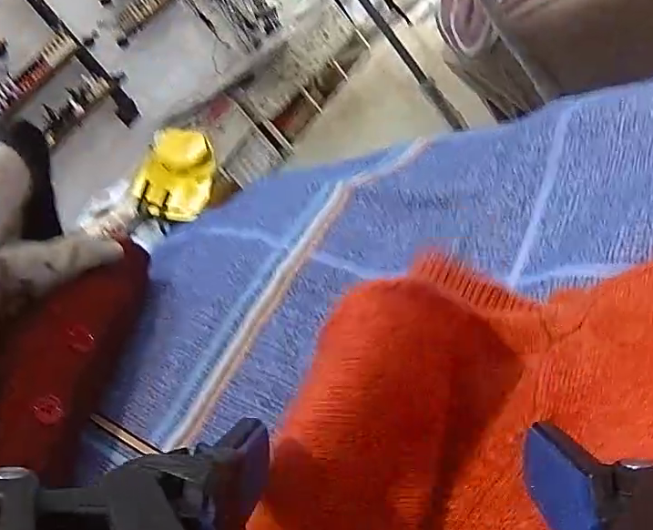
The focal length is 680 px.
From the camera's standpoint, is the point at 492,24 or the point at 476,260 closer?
the point at 476,260

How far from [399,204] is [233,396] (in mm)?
158

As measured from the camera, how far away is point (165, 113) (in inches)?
108.05

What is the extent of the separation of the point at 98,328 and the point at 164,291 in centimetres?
7.3

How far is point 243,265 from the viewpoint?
444 millimetres

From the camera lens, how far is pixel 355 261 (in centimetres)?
41.5

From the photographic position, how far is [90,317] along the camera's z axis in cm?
39.6

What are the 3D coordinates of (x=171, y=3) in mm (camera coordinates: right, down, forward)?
(-714, -1158, 2808)

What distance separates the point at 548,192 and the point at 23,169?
302 mm

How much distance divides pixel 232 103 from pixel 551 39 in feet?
6.941

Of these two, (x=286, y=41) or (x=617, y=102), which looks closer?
(x=617, y=102)

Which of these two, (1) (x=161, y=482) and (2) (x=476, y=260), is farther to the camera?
(2) (x=476, y=260)

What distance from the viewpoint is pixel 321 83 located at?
117.74 inches

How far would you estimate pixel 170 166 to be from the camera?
230.8cm

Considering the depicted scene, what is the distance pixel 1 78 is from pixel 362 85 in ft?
5.014

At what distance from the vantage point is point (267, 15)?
122.57 inches

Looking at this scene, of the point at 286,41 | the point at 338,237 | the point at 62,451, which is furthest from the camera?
the point at 286,41

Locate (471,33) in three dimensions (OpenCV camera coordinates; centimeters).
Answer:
(18.3, -30.2, 82.7)

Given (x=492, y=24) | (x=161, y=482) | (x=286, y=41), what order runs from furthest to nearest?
(x=286, y=41) > (x=492, y=24) > (x=161, y=482)

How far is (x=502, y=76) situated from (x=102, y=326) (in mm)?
628

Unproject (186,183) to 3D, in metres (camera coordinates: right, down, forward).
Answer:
(-0.494, -0.283, 2.324)

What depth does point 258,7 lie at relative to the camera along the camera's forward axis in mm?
3097

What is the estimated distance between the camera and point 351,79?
3.084 m
